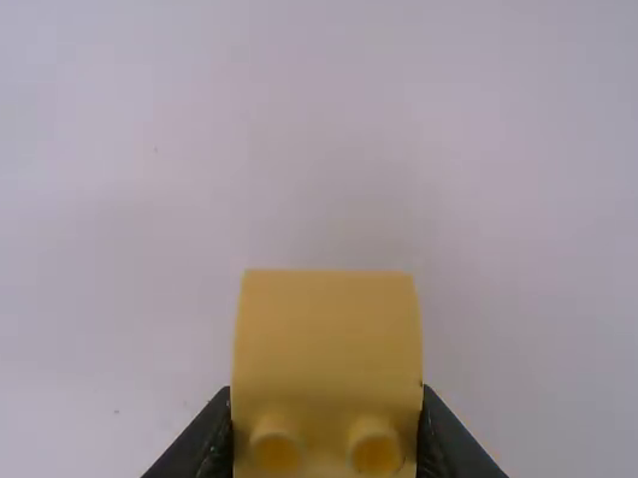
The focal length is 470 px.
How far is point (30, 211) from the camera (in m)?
0.20
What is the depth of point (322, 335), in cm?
8.1
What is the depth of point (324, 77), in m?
0.17
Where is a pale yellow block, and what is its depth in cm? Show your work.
Location: (326, 372)
Endpoints: (231, 398), (421, 398)
Size in the image = 421 - 231 = 190 px
Actual size ≈ 3.2 cm
Depth = focal length × actual size / size in the image = 470 × 3.2 / 190 = 7.9 cm
